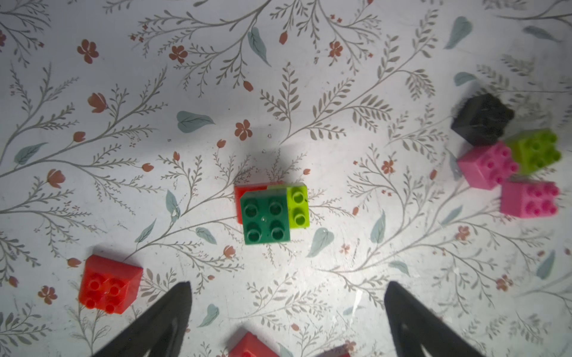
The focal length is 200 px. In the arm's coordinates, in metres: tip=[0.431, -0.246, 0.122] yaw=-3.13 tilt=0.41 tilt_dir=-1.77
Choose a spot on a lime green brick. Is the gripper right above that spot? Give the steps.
Lime green brick: pixel (523, 145)
Spot straight below the gripper: (276, 225)
Error right in the picture ≈ 0.234 m
Error up in the picture ≈ 0.071 m
Picture right, in the arm's axes = (cos(yaw), sin(yaw)) = (cos(-3.13), sin(-3.13)) = (-1.000, -0.012)
Picture up, in the arm's axes = (-sin(yaw), cos(yaw)) = (0.012, -1.000)
Move = error right * picture right + error up * picture up = 0.234 * (-1.000, -0.012) + 0.071 * (0.012, -1.000) = (-0.233, -0.074) m
Target = tip + move = (0.431, -0.246) + (-0.233, -0.074) = (0.198, -0.320) m
Distance to move = sqrt((-0.233)^2 + (-0.074)^2) = 0.244 m
Lined up (within 0.02 m)? 0.244 >= 0.02, so no
